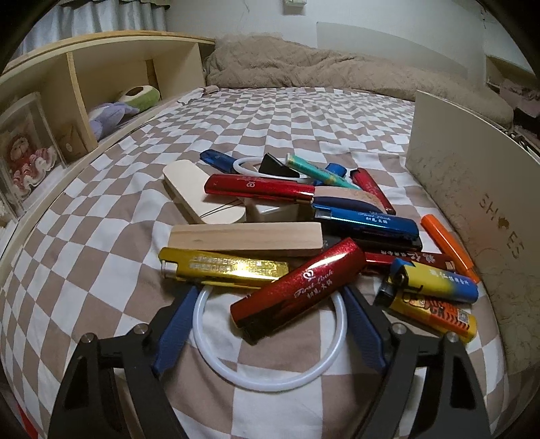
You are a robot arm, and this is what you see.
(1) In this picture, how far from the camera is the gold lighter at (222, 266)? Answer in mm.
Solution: 108 millimeters
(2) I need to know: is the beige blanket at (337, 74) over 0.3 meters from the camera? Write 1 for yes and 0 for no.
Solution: 1
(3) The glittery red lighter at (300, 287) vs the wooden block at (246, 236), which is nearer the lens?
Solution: the glittery red lighter
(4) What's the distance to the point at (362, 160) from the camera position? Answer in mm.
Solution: 244 millimeters
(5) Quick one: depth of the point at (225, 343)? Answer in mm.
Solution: 91 millimeters
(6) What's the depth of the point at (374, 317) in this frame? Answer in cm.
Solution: 7.8 centimeters
